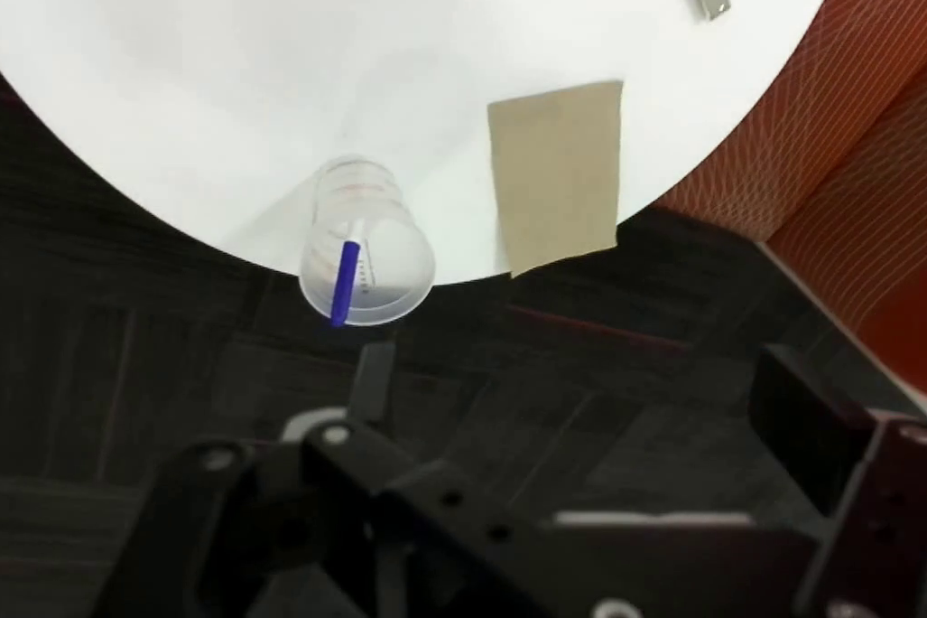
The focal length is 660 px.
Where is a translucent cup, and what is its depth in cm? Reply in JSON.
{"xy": [359, 210], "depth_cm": 42.5}
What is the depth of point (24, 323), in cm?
141.5
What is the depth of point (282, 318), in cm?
155.0
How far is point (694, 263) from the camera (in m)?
1.712
